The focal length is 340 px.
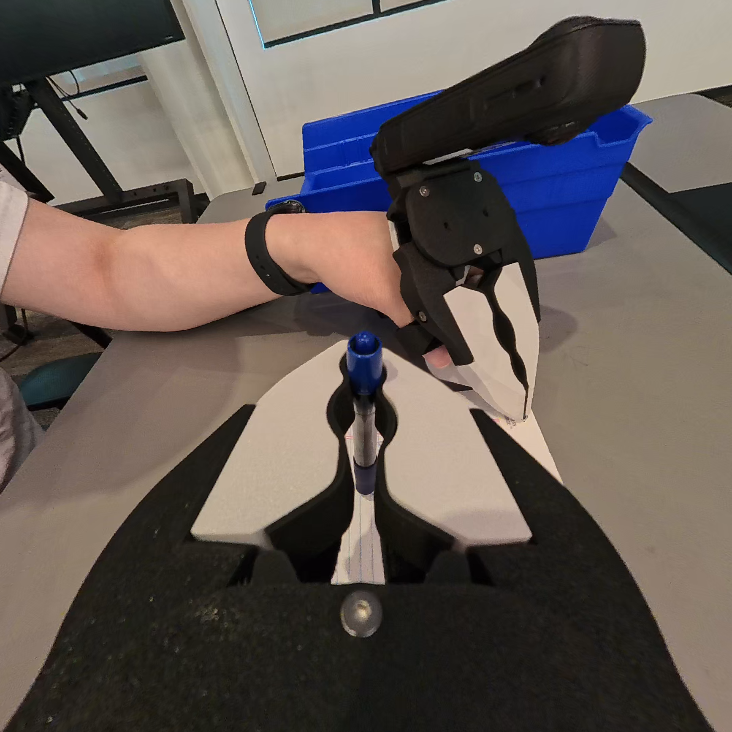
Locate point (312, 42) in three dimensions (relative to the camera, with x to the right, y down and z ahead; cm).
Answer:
(-32.2, -195.2, 213.2)

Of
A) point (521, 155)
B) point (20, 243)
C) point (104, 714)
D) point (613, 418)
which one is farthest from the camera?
point (20, 243)

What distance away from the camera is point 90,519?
9.13 inches

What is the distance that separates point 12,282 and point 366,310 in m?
0.302

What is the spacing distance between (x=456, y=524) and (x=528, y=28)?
299.1 cm

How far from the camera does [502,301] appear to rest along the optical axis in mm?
201

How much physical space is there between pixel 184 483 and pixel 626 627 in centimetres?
8.1

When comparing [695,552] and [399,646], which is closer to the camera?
[399,646]

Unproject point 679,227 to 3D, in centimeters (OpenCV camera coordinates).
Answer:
(28.7, -12.6, 31.7)

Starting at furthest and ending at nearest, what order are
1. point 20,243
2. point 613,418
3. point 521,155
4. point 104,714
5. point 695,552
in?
1. point 20,243
2. point 521,155
3. point 613,418
4. point 695,552
5. point 104,714

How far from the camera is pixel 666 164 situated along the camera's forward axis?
395 millimetres

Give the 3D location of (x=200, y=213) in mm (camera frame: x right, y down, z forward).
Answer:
(-782, -715, 1631)

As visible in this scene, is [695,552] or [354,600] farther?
[695,552]

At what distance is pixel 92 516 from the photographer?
0.764 ft

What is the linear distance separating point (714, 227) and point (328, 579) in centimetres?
42.6

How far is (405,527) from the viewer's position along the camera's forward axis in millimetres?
67

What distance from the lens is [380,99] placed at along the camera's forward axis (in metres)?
2.322

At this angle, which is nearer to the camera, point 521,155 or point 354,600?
point 354,600

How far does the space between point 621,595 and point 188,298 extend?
32.9cm

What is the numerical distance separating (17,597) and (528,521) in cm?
30.6

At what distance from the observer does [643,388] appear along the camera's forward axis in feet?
0.719

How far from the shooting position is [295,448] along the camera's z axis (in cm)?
8.0

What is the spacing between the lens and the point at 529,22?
205.8 cm
